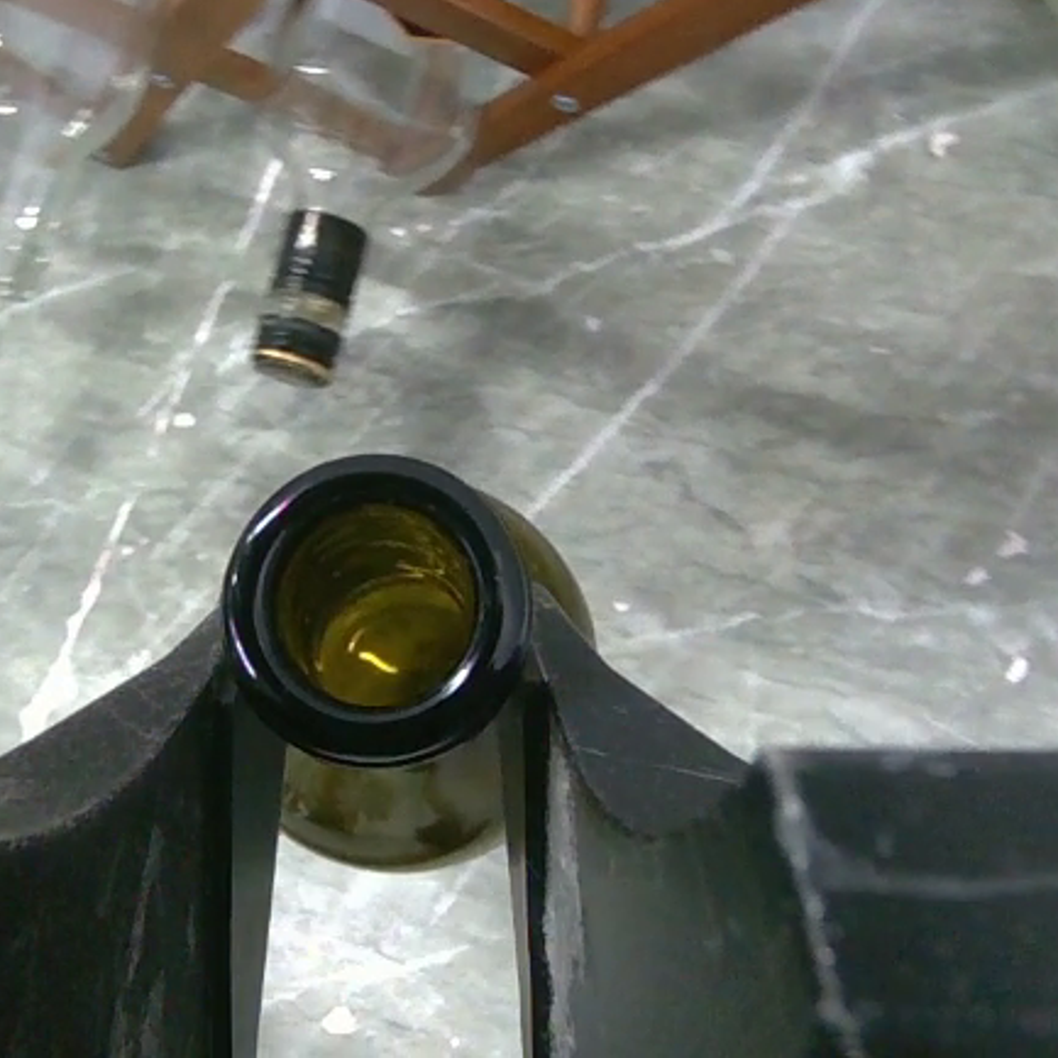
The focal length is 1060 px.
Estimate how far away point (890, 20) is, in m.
0.398
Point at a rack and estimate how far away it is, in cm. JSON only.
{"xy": [587, 57], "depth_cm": 31.7}
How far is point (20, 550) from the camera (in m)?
0.468
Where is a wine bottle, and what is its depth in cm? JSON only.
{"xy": [384, 580], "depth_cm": 13.5}
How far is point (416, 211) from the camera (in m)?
0.444
